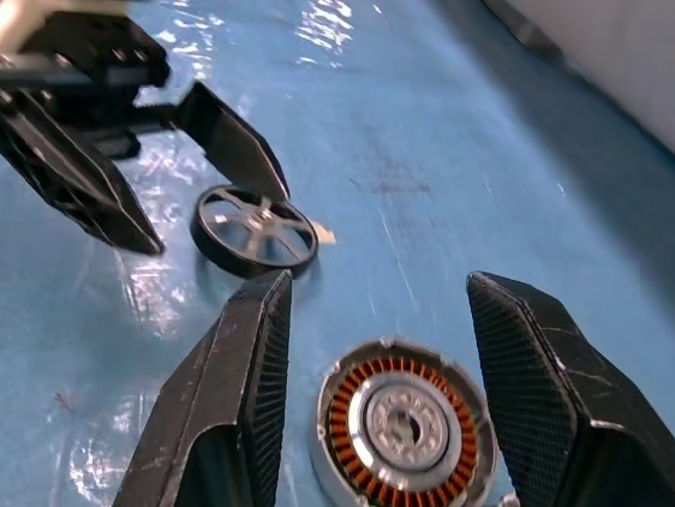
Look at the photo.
Estimate the camera's range to the spoked rotor located at (255, 230). Roughly is fine. Answer: Approx. 30 centimetres.
Which one is closer to the lens, the housing located at (404, 425) or the point at (494, 167), in this image? Answer: The housing located at (404, 425).
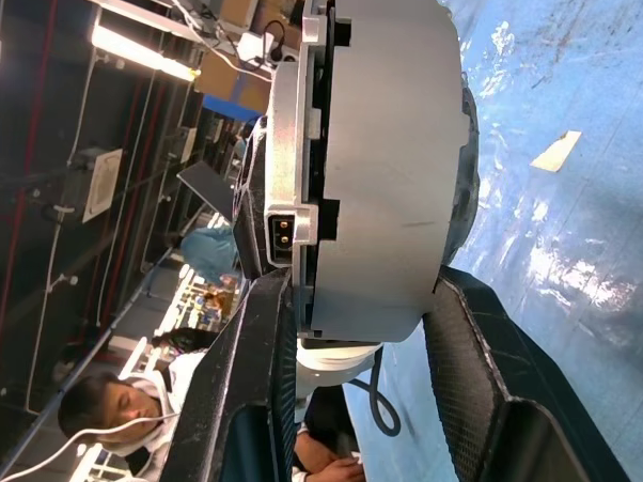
Estimate the camera's range to the point at (510, 288). Roughly is fine. Answer: Approx. 24 centimetres.
Which one is closer to the lens, the point at (552, 310) or the point at (594, 442), in this image? Answer: The point at (594, 442).
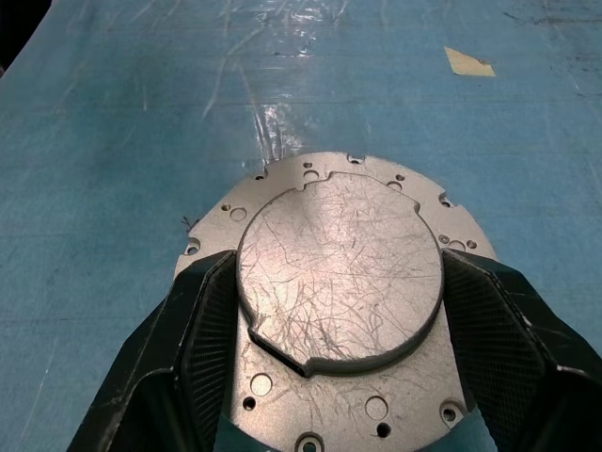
Estimate the camera's range to the lid located at (340, 273). Roughly is fine. Answer: Approx. 9 centimetres.
Which one is closer to the lens, the point at (418, 354) or the point at (84, 265), in this image? Answer: The point at (418, 354).
